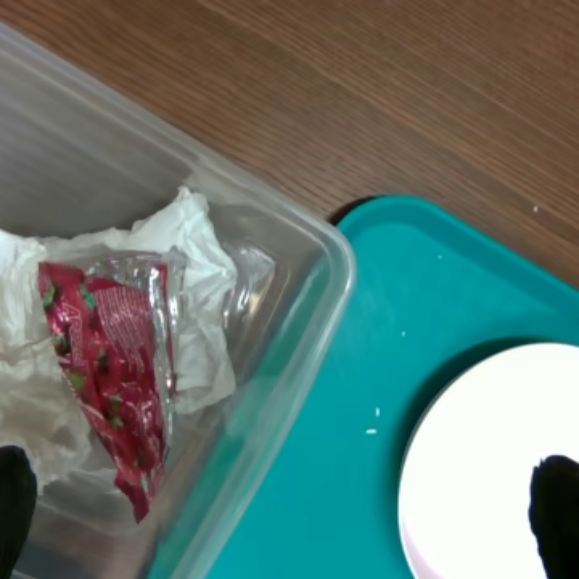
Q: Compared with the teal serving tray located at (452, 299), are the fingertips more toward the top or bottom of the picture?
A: The fingertips are nearer the bottom of the picture than the teal serving tray located at (452, 299).
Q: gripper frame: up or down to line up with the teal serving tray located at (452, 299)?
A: Shift down.
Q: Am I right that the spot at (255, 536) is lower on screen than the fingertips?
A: Yes.
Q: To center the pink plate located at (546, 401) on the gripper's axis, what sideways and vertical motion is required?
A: Move the gripper 170 mm right and 141 mm down.
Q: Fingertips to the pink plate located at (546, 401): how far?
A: The fingertips are 299 mm from the pink plate.
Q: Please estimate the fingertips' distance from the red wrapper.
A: My estimate: 164 mm.
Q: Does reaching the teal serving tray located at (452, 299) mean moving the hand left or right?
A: Right.
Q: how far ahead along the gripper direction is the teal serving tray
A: Roughly 223 mm.
